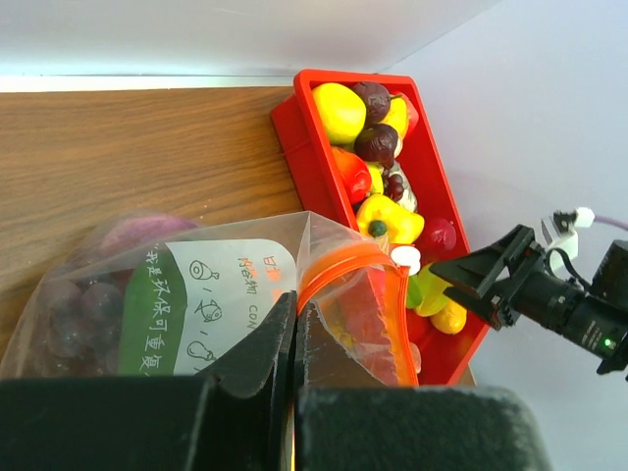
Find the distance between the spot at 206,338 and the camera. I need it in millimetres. 166
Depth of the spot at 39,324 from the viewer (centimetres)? 24.6
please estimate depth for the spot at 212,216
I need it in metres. 0.385
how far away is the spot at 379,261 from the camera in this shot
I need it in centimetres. 15.5
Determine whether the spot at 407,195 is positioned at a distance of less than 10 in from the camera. no
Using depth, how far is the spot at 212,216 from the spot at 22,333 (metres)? 0.183
